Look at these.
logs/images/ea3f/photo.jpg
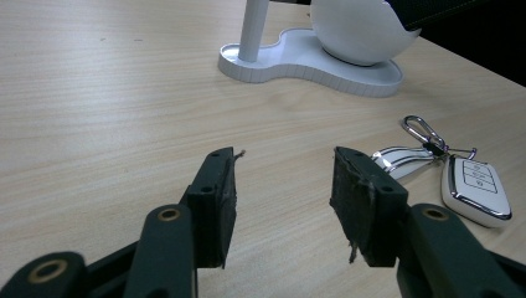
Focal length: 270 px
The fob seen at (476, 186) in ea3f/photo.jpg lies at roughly 192 millimetres from the camera.
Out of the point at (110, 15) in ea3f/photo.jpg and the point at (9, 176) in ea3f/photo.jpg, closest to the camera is the point at (9, 176) in ea3f/photo.jpg.
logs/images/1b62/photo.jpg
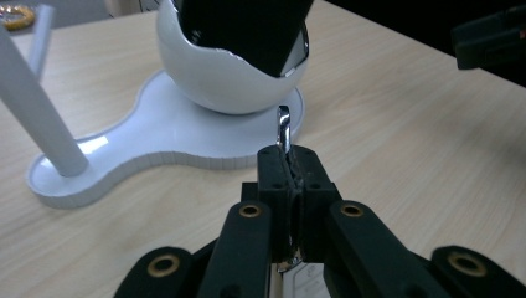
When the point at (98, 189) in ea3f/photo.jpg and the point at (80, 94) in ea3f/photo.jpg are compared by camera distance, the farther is the point at (80, 94) in ea3f/photo.jpg.
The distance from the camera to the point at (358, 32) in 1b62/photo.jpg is 448 millimetres.
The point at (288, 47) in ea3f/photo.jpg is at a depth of 321 millimetres.
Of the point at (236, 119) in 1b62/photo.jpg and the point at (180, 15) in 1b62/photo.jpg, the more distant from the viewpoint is the point at (236, 119) in 1b62/photo.jpg.
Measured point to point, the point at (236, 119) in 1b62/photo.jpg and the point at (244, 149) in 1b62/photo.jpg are 39 millimetres apart.
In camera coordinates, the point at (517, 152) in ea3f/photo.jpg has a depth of 284 millimetres.
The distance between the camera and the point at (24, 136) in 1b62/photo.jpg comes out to 234 millimetres.
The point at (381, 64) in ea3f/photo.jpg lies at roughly 359 millimetres from the camera.
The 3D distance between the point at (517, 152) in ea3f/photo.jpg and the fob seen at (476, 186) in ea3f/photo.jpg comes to 151 millimetres.
